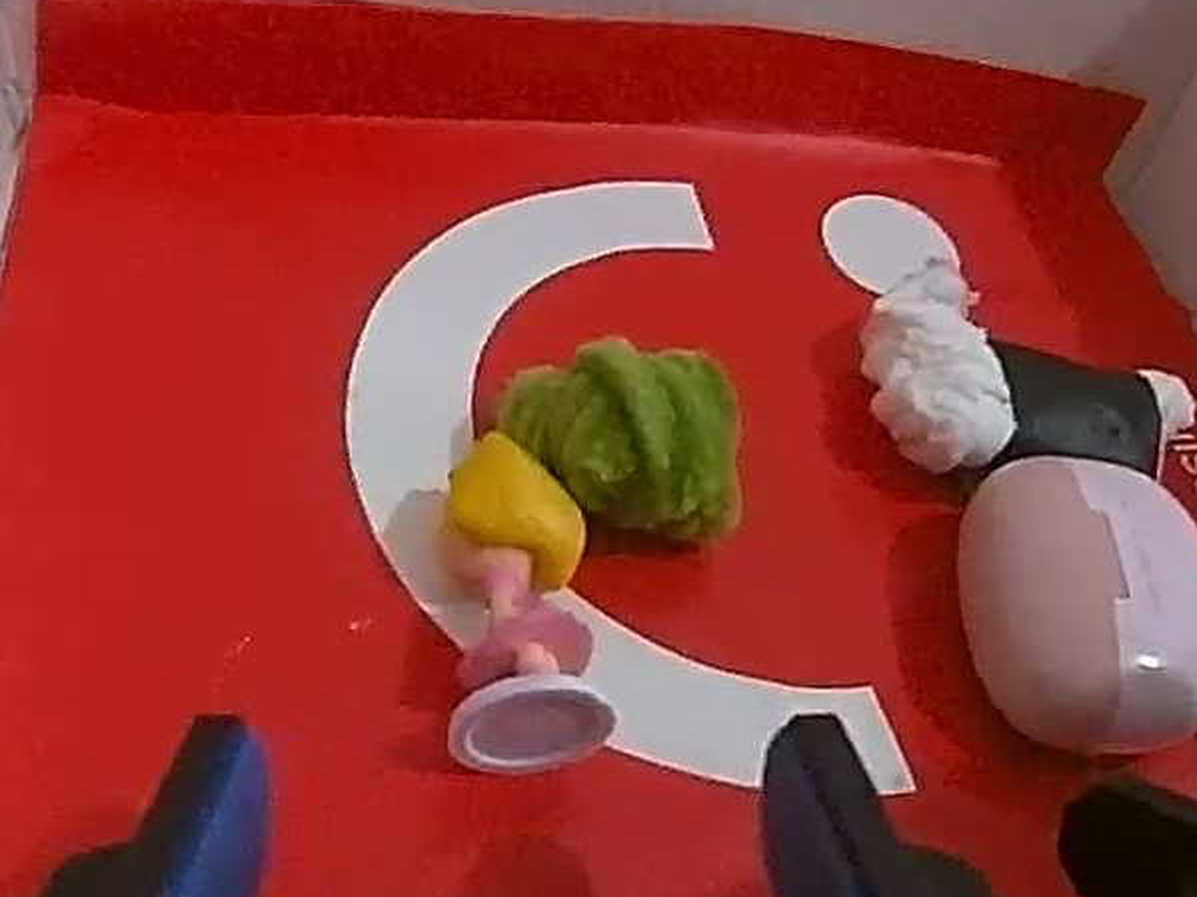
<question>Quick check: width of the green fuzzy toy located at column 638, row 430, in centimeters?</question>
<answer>4 centimetres</answer>
